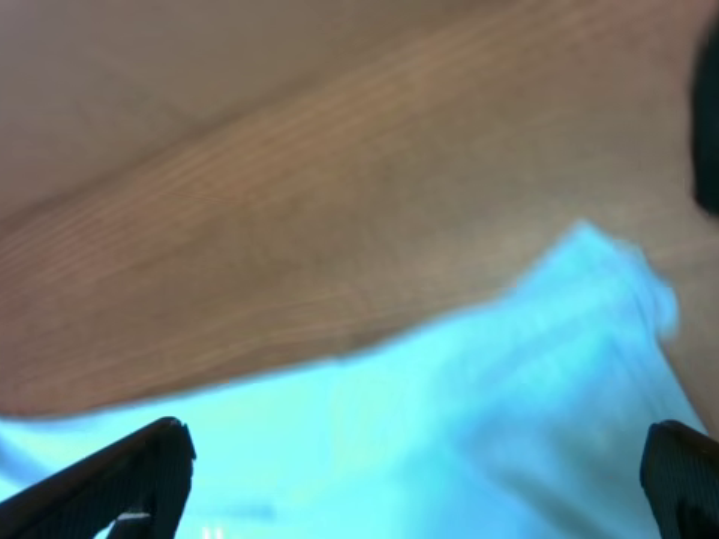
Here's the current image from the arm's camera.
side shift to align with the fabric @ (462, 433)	2.1 cm right
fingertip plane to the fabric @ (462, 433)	10.2 cm
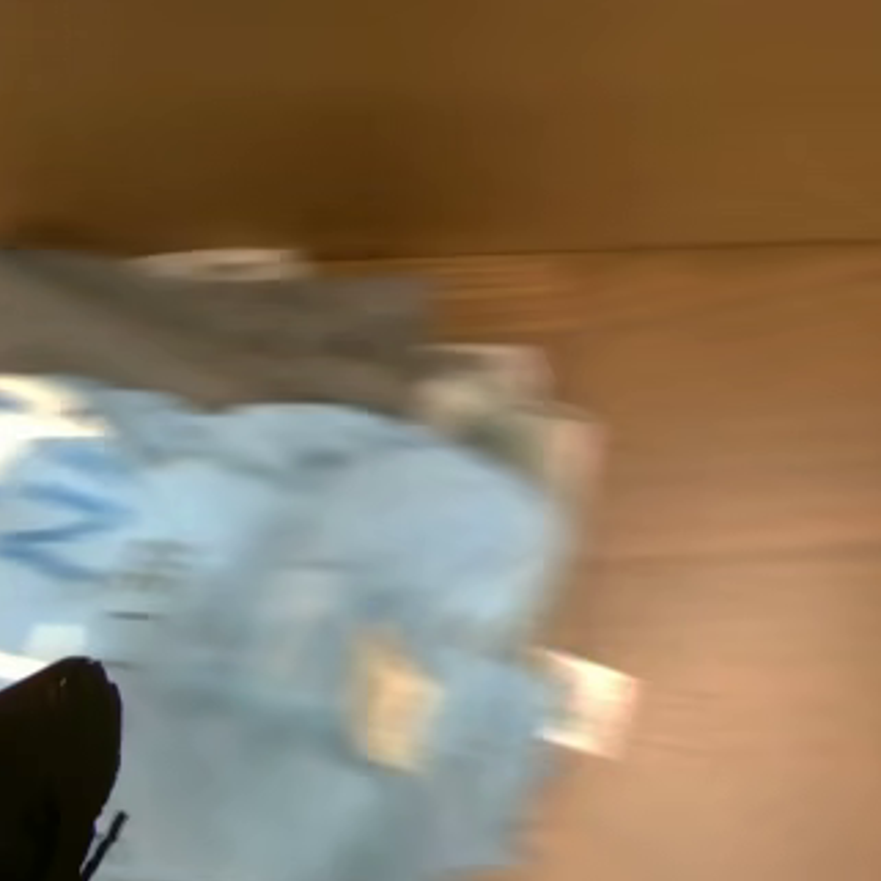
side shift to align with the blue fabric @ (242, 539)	10.3 cm left
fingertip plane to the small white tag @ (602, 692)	23.1 cm
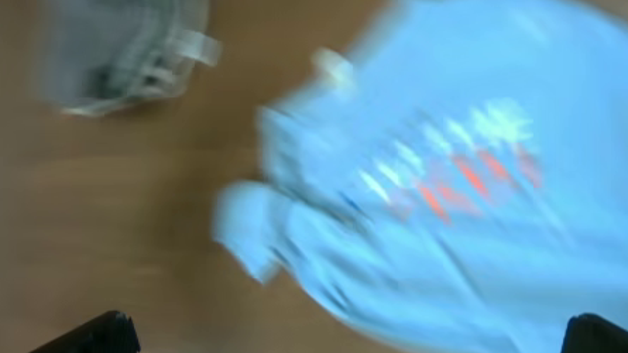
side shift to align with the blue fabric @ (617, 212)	21.7 cm right
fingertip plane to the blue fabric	25.2 cm
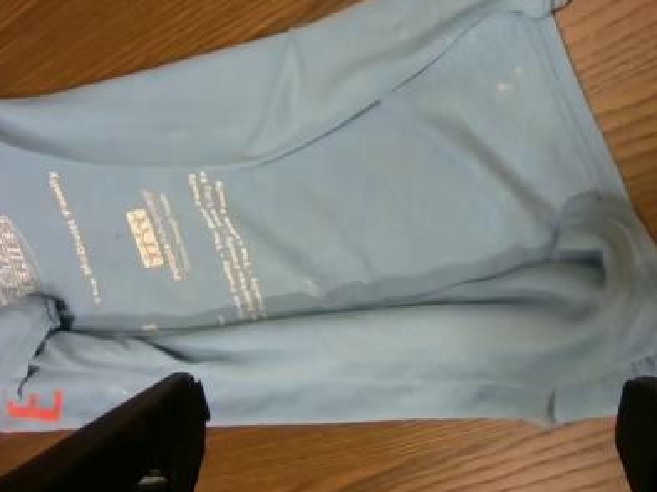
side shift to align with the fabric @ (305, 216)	6.7 cm left
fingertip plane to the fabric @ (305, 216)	23.5 cm
